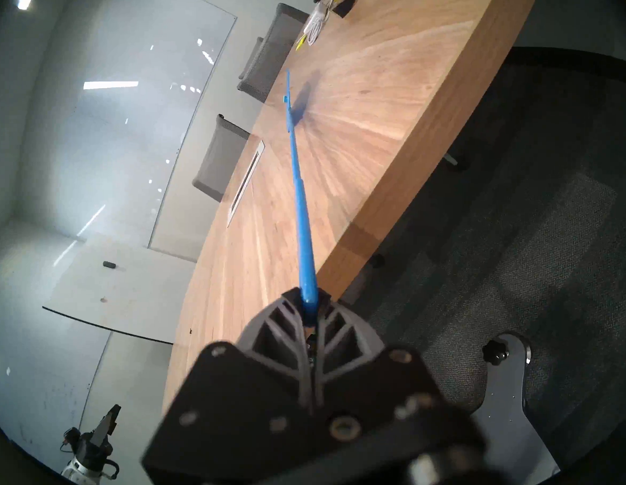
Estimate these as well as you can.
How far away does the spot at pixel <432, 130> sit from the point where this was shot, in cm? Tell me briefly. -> The camera sees the spot at pixel <432, 130> at a depth of 15.6 centimetres.
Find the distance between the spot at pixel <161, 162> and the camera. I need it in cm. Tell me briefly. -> From the viewpoint of this photo, the spot at pixel <161, 162> is 263.7 centimetres away.
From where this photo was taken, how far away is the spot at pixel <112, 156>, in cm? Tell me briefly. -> The camera sees the spot at pixel <112, 156> at a depth of 246.4 centimetres.
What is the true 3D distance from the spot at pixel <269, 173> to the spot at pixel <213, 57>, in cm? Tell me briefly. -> Between the spot at pixel <269, 173> and the spot at pixel <213, 57>, the distance is 266.2 centimetres.
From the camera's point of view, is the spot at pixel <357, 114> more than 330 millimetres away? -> No.
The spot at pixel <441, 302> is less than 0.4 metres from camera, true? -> No.
